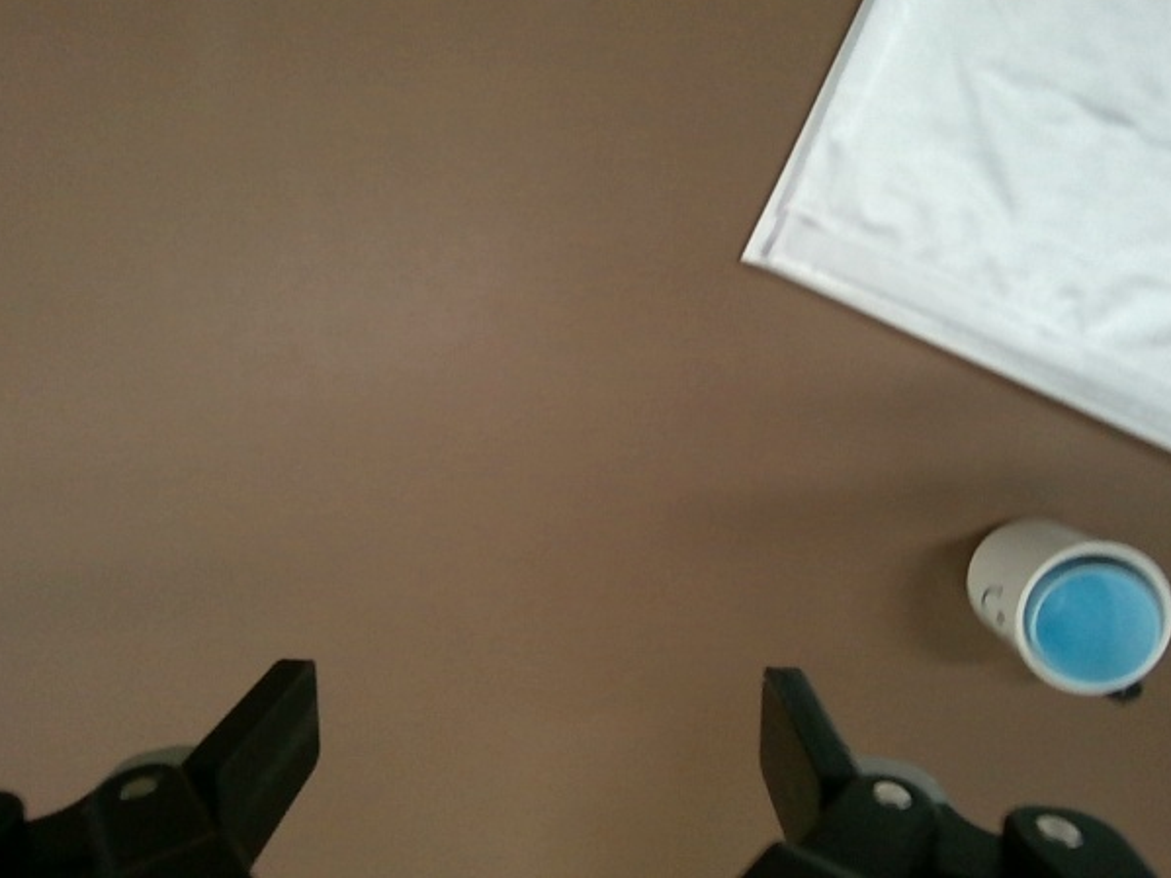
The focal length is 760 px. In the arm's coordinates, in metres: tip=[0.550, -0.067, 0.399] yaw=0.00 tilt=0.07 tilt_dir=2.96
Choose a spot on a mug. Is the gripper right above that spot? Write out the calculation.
Mug: pixel (1003, 573)
Spot straight below the gripper: (613, 459)
Gap right in the image ≈ 0.264 m
Gap up in the image ≈ -0.073 m
Image right, in the arm's axes = (cos(yaw), sin(yaw)) = (cos(0.00), sin(0.00)) = (1.000, 0.000)
Image up, in the arm's axes = (-sin(yaw), cos(yaw)) = (0.000, 1.000)
Move = gap right × image right + gap up × image up = 0.264 × (1.000, 0.000) + (-0.073) × (0.000, 1.000) = (0.264, -0.073) m
Target = tip + move = (0.550, -0.067) + (0.264, -0.073) = (0.814, -0.140) m
Distance to move = √(0.264² + (-0.073)²) = 0.274 m
Lined up (within 0.02 m)? 0.274 ≥ 0.02, so no
